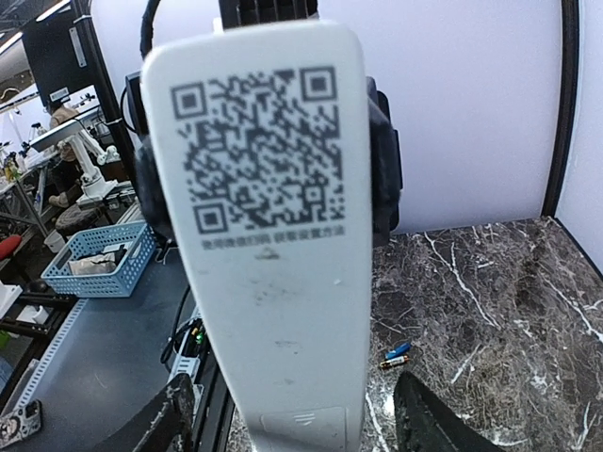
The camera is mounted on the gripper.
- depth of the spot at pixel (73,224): 1419 mm
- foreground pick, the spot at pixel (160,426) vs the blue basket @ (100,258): the spot at pixel (160,426)
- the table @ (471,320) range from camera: 466 mm
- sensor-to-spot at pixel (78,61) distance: 630 mm
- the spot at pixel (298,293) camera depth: 63 mm
